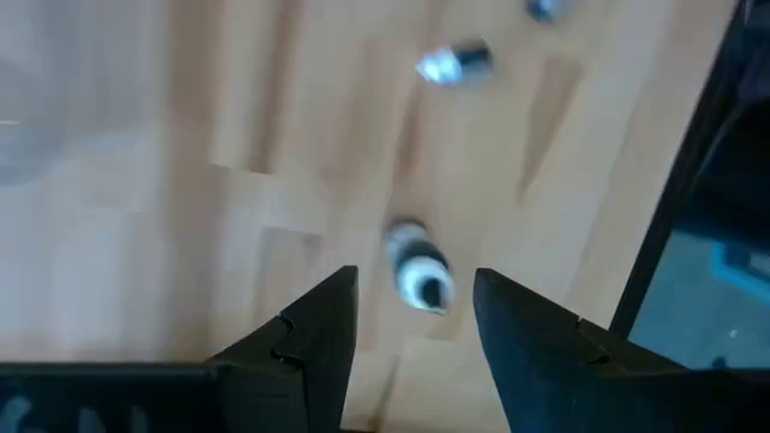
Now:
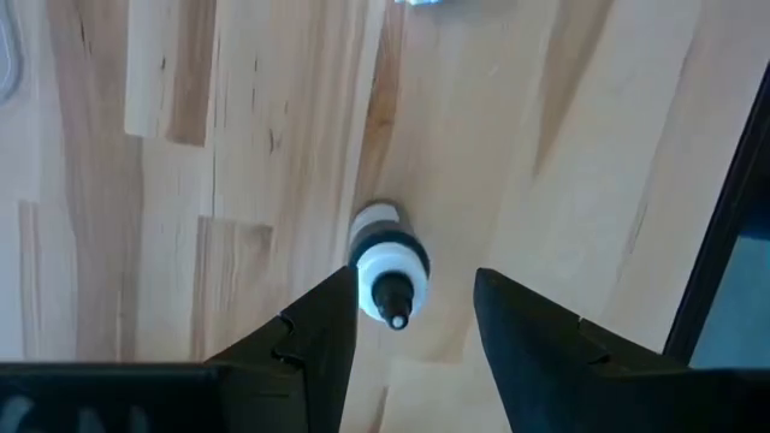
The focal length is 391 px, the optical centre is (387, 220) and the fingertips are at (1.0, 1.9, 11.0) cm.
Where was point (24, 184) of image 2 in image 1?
[131, 200]
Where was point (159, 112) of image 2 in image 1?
[240, 149]
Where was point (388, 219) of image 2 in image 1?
[416, 234]
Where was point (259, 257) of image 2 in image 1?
[309, 259]
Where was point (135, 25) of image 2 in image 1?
[228, 85]
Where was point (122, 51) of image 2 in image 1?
[215, 105]
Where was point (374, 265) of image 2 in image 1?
[415, 272]
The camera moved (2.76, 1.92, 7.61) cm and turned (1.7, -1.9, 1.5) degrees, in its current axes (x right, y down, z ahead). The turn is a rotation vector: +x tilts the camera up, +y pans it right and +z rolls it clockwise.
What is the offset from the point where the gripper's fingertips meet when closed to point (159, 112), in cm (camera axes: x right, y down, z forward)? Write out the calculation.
In image 1: (240, 149)
Lens distortion: small
With the camera's turn undone = (240, 149) rotated by (-1.7, 1.9, -1.5) degrees = (254, 165)
Disparity in x = 254 - 159 = 95 px
Pixels from centre = 254 - 387 = -133 px
Depth = (focal length * move right - pixels from centre * move ahead) / disparity = (391 * 2.76 - (-133) * 7.61) / 95 = (1079.16 - (-1012.13)) / 95 = 2091.29 / 95 = 22.0 cm
Right of the camera: about -13.0 cm
Down from the camera: about -6.1 cm
Offset = (right, down, depth) - fingertips = (-13.0, -6.1, 22.0) - (1.0, 1.9, 11.0) = (-14.0, -8.0, 11.0) cm
Would closing now pinch that exact spot? no
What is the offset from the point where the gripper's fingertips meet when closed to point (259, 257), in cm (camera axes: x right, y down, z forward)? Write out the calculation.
In image 1: (309, 259)
Lens distortion: small
With the camera's turn undone = (309, 259) rotated by (-1.7, 1.9, -1.5) degrees = (323, 272)
Disparity in x = 323 - 259 = 64 px
Pixels from centre = 323 - 387 = -64 px
Depth = (focal length * move right - pixels from centre * move ahead) / disparity = (391 * 2.76 - (-64) * 7.61) / 64 = (1079.16 - (-487.04)) / 64 = 1566.2 / 64 = 24.5 cm
Right of the camera = (x - centre x) * depth / focal length = (259 - 387) * 24.5 / 391 = -8.0 cm
Down from the camera = (y - centre y) * depth / focal length = (257 - 220) * 24.5 / 391 = 2.3 cm
Offset = (right, down, depth) - fingertips = (-8.0, 2.3, 24.5) - (1.0, 1.9, 11.0) = (-9.0, 0.4, 13.5) cm
Would closing now pinch that exact spot? no
